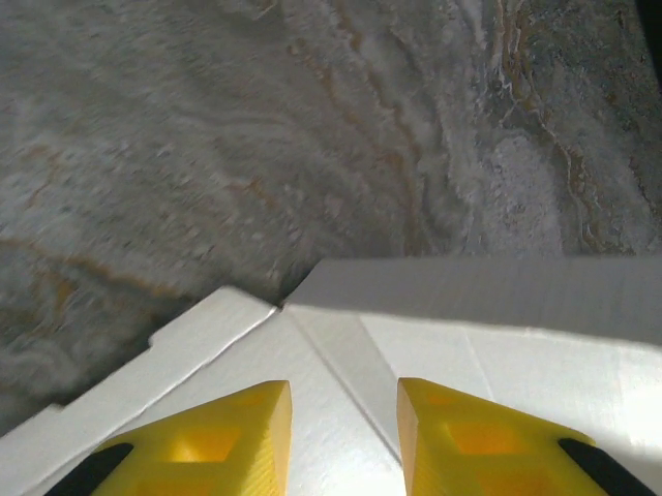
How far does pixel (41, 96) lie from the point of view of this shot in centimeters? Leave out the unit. 12.2
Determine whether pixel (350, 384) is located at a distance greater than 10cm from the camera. yes
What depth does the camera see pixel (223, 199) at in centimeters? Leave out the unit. 15.4
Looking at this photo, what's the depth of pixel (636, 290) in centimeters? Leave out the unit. 9.5
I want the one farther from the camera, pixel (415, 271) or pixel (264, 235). pixel (264, 235)
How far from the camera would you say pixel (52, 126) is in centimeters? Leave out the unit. 12.6
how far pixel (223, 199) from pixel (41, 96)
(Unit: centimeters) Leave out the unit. 6.3
